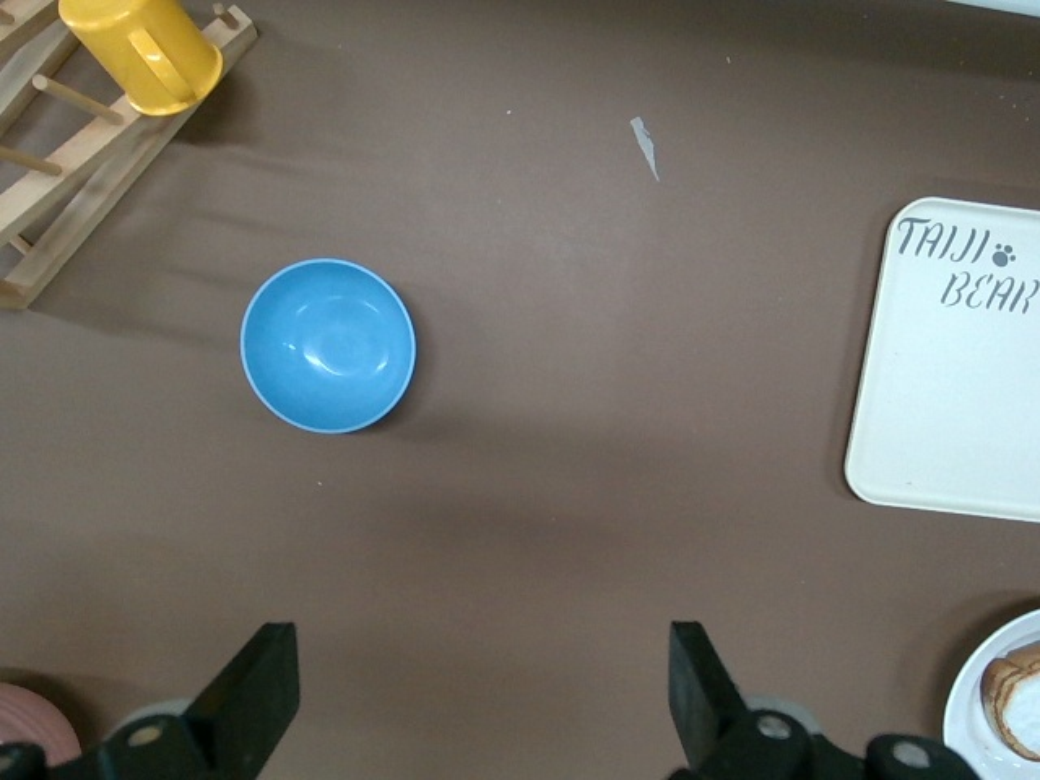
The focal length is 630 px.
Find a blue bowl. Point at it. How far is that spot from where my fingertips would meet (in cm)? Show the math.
Where the fingertips would meet: pixel (486, 635), depth: about 16.4 cm
Blue bowl: pixel (329, 345), depth: about 52.6 cm
Ahead = object depth - fingertip depth = 52.6 - 16.4 = 36.2 cm
Right of the fingertips: about -15.4 cm
Down from the fingertips: about -10.6 cm
Total distance = sqrt(ahead^2 + right^2 + down^2) = sqrt(36.2^2 + (-15.4)^2 + (-10.6)^2) = 40.7 cm
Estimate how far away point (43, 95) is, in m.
0.509
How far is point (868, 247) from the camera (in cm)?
53.4
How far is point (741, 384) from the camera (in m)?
0.547
